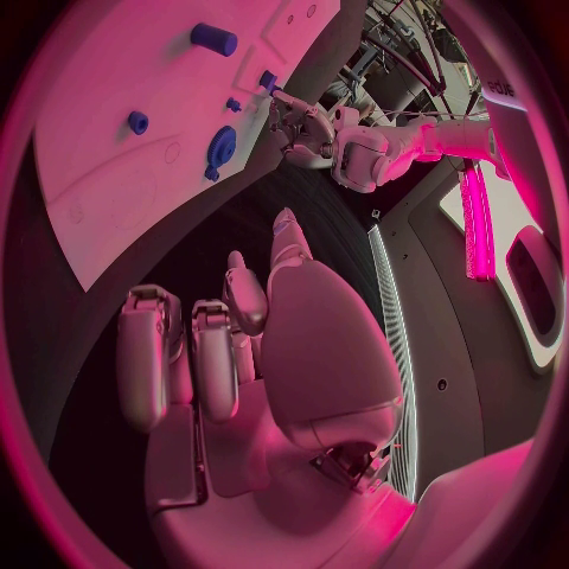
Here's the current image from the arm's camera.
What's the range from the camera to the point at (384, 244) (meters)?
about 2.107 m
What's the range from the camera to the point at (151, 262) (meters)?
about 0.243 m
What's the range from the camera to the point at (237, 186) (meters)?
about 0.453 m
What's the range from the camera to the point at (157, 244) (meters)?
about 0.237 m
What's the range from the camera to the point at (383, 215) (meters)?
about 2.299 m
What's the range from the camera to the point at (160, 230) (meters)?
about 0.226 m
